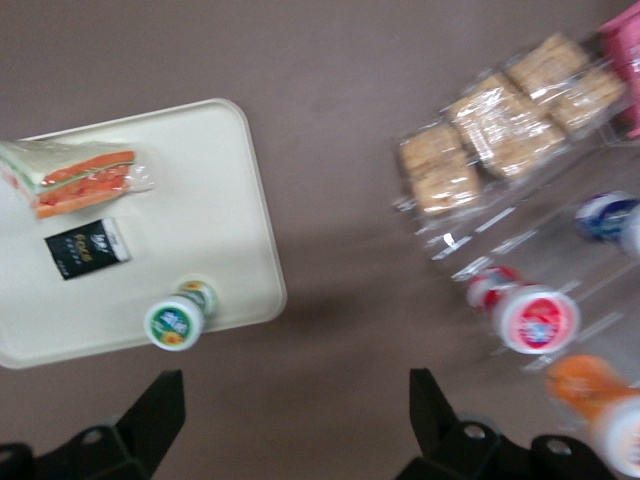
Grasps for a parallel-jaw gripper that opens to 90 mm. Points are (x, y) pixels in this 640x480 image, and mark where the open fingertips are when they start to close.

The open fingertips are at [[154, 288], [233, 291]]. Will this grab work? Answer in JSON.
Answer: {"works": false, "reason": "slips"}

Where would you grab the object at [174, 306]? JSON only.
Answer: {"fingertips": [[154, 292], [208, 339]]}

